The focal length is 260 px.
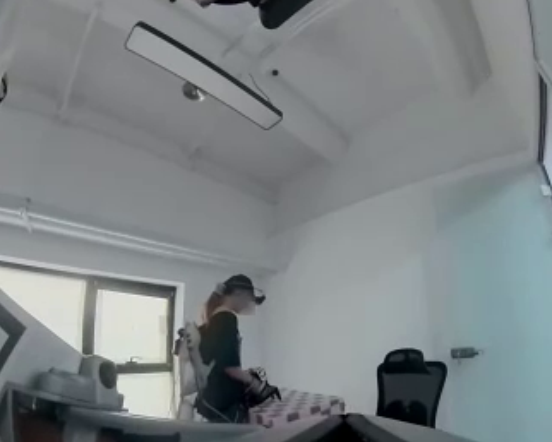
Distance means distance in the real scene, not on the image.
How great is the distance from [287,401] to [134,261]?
2.120 metres

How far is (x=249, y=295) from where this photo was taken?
1.648 meters

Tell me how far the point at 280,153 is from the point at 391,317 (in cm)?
239.0

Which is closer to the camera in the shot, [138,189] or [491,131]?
[491,131]

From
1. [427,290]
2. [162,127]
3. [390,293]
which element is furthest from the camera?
[162,127]

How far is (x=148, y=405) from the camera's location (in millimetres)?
2313

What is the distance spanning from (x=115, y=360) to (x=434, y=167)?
12.174 ft

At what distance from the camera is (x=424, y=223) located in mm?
1962

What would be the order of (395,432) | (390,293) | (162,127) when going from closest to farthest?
(395,432) → (390,293) → (162,127)

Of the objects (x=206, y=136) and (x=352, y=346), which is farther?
(x=206, y=136)

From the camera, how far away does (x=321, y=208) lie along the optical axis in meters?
3.079

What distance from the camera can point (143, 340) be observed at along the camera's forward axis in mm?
2619

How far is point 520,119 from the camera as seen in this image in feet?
5.210

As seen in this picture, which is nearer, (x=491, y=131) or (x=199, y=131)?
(x=491, y=131)

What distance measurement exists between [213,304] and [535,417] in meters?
2.300

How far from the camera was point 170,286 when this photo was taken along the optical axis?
9.615 ft

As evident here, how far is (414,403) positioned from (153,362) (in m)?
2.703

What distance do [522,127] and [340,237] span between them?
6.743ft

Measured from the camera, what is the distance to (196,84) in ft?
6.173

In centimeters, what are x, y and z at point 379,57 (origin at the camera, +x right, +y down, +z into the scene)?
(86.8, -160.3, 220.1)

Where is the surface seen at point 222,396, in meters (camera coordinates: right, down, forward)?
(-0.368, 0.979, 1.283)

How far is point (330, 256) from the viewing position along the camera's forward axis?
269.4 cm

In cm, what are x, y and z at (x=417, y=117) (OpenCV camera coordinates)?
(143.0, -119.4, 247.7)
